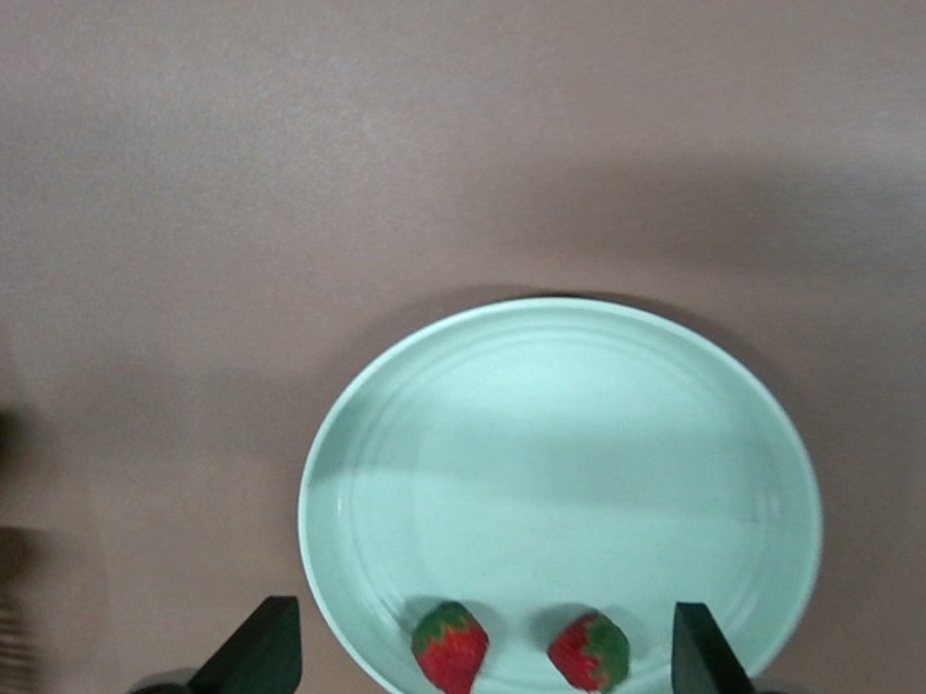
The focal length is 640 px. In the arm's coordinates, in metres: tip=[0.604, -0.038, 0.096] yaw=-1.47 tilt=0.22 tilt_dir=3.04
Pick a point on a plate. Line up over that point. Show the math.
Plate: pixel (557, 351)
Spot straight below the gripper: (512, 478)
Offset right in the picture ≈ 0.018 m
Offset up in the picture ≈ 0.053 m
Picture right, in the arm's axes = (cos(yaw), sin(yaw)) = (cos(-1.47), sin(-1.47)) = (0.101, -0.995)
Picture up, in the arm's axes = (-sin(yaw), cos(yaw)) = (0.995, 0.101)
Move = offset right · picture right + offset up · picture up = 0.018 · (0.101, -0.995) + 0.053 · (0.995, 0.101) = (0.055, -0.013) m
Target = tip + move = (0.604, -0.038) + (0.055, -0.013) = (0.659, -0.051) m
Length of the move = √(0.055² + (-0.013)²) = 0.057 m
Lined up to begin with (within 0.02 m)? 0.057 ≥ 0.02, so no
